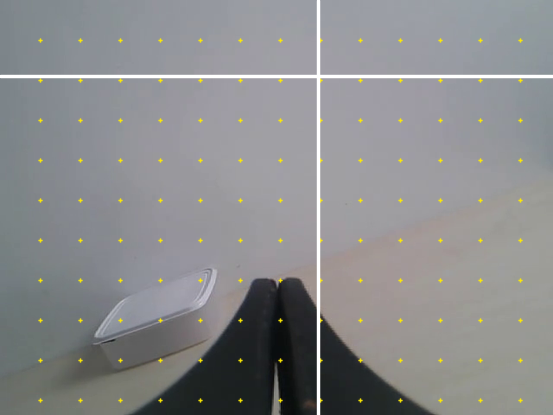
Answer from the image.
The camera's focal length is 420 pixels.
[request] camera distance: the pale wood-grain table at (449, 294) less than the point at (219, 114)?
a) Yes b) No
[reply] a) Yes
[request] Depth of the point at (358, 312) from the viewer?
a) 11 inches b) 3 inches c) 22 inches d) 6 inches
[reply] c) 22 inches
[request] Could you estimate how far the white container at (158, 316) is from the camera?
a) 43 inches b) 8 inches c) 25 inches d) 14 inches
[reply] c) 25 inches
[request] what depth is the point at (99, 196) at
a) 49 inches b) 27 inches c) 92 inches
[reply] b) 27 inches
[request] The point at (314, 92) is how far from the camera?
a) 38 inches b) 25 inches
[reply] b) 25 inches
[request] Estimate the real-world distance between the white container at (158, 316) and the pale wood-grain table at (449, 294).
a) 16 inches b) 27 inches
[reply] a) 16 inches
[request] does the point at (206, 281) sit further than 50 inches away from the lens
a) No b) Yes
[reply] a) No
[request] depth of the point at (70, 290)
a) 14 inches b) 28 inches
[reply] b) 28 inches
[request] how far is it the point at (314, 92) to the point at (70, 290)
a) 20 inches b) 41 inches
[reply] a) 20 inches
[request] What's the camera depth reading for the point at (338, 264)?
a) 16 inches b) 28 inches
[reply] b) 28 inches
